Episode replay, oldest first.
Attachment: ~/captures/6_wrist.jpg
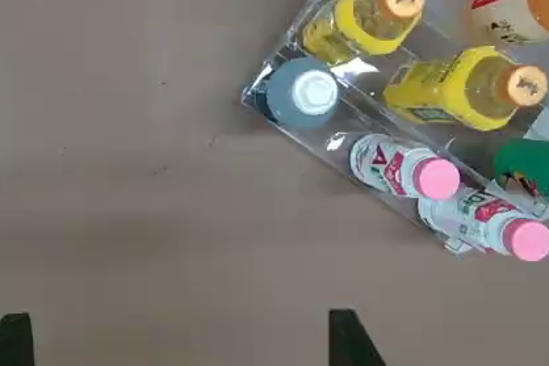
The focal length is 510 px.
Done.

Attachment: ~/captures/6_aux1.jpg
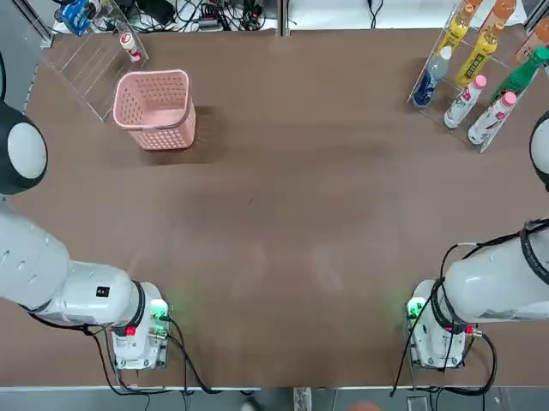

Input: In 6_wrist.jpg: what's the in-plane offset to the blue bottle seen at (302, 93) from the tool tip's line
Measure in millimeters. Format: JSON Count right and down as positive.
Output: {"right_mm": 86, "down_mm": -59}
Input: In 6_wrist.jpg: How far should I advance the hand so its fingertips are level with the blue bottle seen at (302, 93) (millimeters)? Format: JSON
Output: {"estimate_mm": 299}
